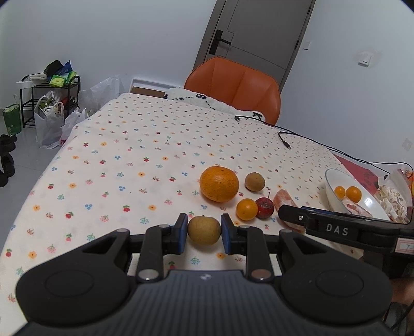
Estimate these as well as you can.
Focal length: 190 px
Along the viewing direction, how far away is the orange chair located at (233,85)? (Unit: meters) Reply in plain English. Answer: The camera sees the orange chair located at (233,85) at a depth of 0.902 m.
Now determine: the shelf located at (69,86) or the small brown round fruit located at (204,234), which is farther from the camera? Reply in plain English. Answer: Ranking the shelf located at (69,86) and the small brown round fruit located at (204,234) by depth, the farther comes out as the shelf.
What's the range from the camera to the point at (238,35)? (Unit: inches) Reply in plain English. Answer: The point at (238,35) lies at roughly 53.0 in from the camera.
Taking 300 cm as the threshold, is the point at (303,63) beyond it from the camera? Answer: No
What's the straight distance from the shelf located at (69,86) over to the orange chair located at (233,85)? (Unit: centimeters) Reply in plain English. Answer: Going straight from the shelf located at (69,86) to the orange chair located at (233,85) covers 130.6 cm.
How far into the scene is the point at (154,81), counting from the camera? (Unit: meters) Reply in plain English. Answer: Relative to the camera, the point at (154,81) sits at a depth of 1.518 m.
